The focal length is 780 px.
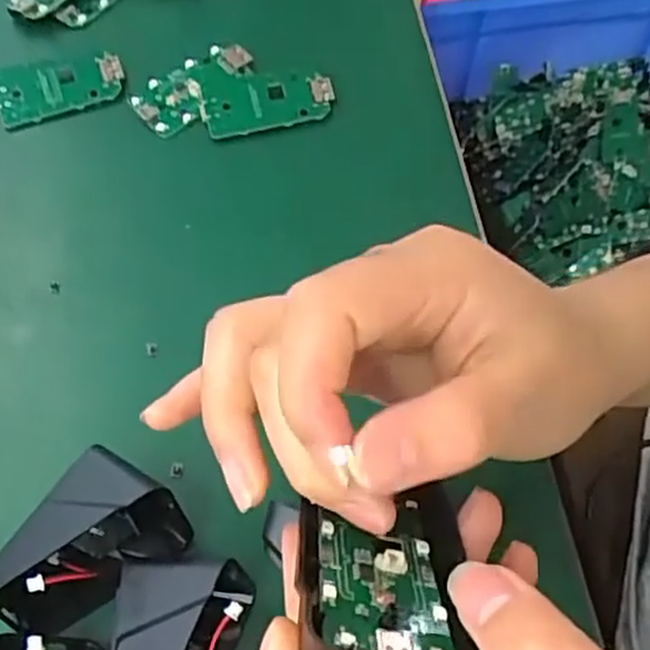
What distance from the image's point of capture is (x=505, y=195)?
82.1 centimetres

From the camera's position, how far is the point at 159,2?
0.427 meters

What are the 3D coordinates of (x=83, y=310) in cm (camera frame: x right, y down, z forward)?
(-10.6, -0.6, 33.9)

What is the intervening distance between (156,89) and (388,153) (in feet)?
0.390

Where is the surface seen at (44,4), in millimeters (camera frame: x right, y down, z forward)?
(-145, -163, 415)

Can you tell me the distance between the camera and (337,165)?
392 millimetres

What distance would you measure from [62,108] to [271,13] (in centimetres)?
11.9

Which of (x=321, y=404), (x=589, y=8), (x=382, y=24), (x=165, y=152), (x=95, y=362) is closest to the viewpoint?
(x=321, y=404)

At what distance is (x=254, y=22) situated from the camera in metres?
0.418

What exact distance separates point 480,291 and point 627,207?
2.110 ft

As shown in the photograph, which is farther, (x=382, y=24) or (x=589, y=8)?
(x=589, y=8)

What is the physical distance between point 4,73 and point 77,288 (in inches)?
4.93

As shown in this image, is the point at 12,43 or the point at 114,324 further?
the point at 12,43

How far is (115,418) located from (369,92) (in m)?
0.204

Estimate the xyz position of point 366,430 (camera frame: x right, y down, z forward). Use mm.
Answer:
(9, 24, 177)

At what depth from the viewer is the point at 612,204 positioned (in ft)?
2.574

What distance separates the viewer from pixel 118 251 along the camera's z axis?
13.88 inches

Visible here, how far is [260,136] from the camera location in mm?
388

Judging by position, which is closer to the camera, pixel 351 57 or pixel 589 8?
pixel 351 57

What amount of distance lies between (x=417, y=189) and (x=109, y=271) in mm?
149

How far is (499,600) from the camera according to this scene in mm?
171

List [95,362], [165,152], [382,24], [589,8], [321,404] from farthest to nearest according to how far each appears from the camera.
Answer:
[589,8], [382,24], [165,152], [95,362], [321,404]

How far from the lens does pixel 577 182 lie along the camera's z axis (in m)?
0.784
